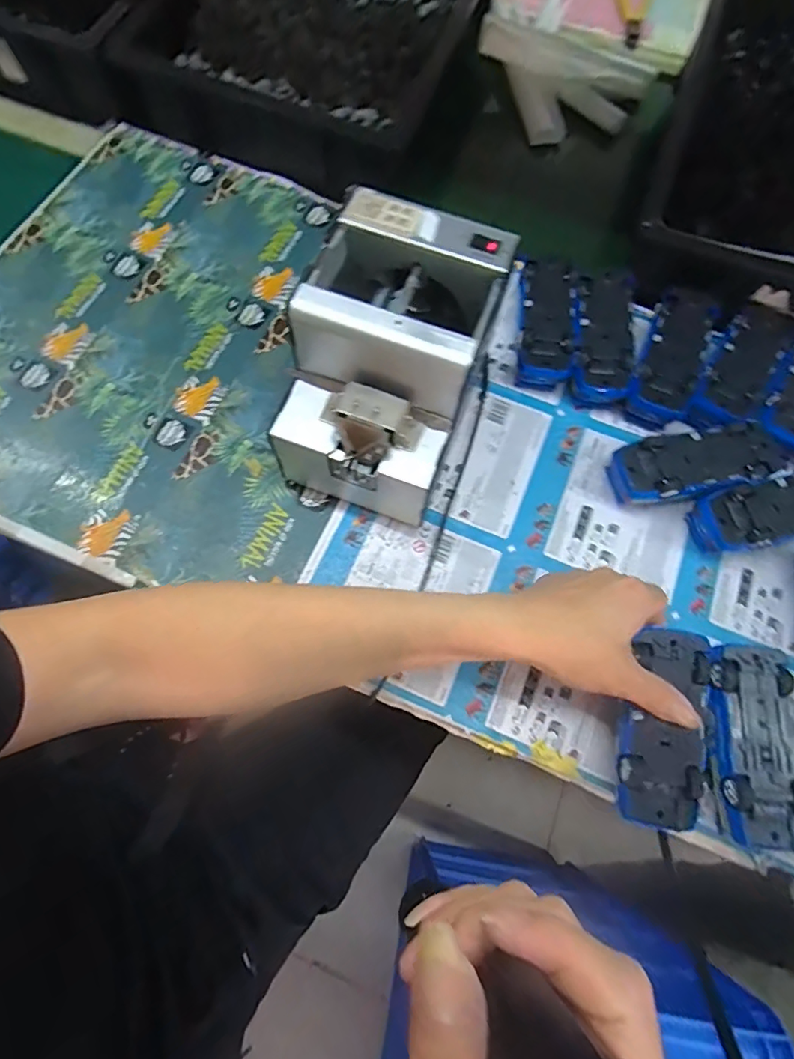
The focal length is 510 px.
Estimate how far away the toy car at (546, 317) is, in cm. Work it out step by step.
Edges: (549, 261), (544, 390)
Real size ≈ 12.2 cm
Apparent size = √((549 - 544)² + (390 - 261)²) = 129 px
Depth = focal length · real size / apparent size = 510 · 12.2 / 129 = 48.2 cm
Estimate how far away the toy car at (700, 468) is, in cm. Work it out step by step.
Edges: (608, 481), (793, 456)
Real size ≈ 15.9 cm
Apparent size = √((793 - 608)² + (481 - 456)²) = 187 px
Depth = focal length · real size / apparent size = 510 · 15.9 / 187 = 43.4 cm
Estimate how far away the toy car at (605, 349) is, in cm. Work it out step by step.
Edges: (611, 274), (598, 407)
Real size ≈ 12.4 cm
Apparent size = √((611 - 598)² + (407 - 274)²) = 134 px
Depth = focal length · real size / apparent size = 510 · 12.4 / 134 = 47.2 cm
